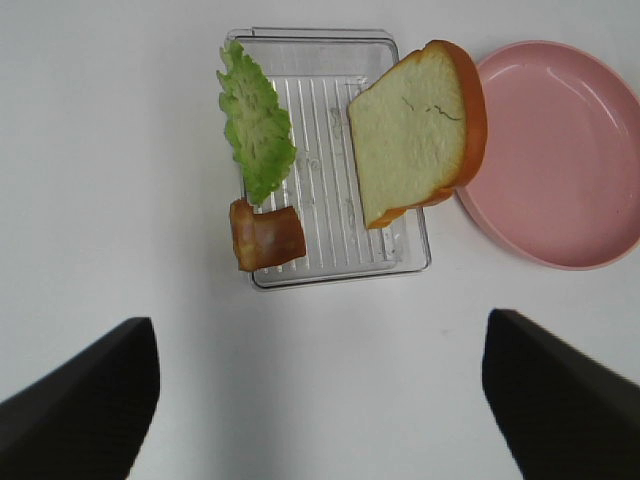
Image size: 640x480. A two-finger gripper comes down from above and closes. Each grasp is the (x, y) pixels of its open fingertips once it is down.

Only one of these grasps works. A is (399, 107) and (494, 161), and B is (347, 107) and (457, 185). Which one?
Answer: A

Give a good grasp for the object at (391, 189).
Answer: [[385, 45], [492, 117]]

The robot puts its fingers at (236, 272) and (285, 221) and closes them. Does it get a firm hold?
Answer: No

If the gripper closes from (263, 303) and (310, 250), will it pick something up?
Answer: No

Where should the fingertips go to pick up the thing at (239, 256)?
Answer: [[210, 240], [269, 238]]

